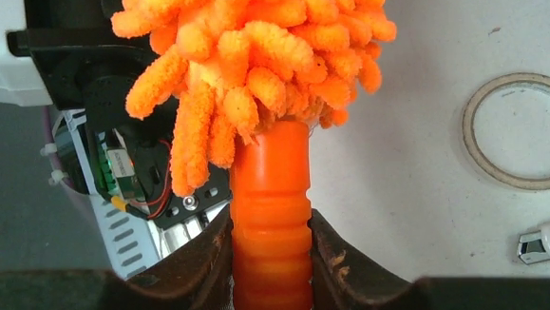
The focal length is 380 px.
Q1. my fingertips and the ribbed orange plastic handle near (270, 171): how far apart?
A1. Approx. 4.0cm.

